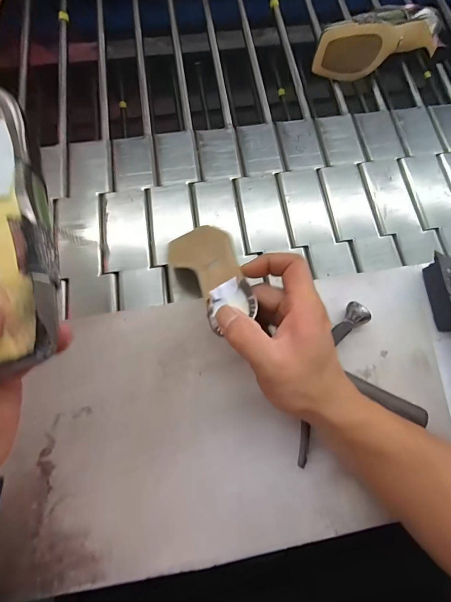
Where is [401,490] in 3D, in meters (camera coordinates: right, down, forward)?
(0.144, 0.155, 0.274)

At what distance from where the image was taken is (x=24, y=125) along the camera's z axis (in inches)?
11.02

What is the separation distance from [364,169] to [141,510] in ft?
1.729

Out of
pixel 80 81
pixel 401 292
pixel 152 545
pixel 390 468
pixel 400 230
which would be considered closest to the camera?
pixel 390 468

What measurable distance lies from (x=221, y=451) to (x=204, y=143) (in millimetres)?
437

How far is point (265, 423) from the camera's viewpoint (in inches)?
13.72

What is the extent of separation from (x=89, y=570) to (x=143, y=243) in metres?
0.360

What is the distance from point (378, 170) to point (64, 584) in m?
0.616

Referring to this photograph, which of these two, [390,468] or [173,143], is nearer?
[390,468]

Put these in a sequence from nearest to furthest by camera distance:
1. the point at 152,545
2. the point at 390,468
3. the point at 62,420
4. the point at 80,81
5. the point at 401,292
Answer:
the point at 390,468
the point at 152,545
the point at 62,420
the point at 401,292
the point at 80,81

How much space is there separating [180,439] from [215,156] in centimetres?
40.1

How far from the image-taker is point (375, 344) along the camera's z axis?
37.1 cm

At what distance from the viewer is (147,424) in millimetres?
338

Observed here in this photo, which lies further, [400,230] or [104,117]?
[104,117]

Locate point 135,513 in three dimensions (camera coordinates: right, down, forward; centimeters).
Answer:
(-8.2, 19.5, 31.5)

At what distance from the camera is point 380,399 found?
33.3cm

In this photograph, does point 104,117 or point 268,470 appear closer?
point 268,470

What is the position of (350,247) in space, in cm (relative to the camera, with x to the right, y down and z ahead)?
(17.4, -7.4, 47.5)

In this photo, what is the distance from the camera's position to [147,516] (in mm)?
314

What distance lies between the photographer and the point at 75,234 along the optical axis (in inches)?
18.58

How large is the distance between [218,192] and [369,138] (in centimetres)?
25.5

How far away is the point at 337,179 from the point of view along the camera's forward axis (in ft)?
1.684

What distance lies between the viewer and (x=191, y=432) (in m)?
0.339
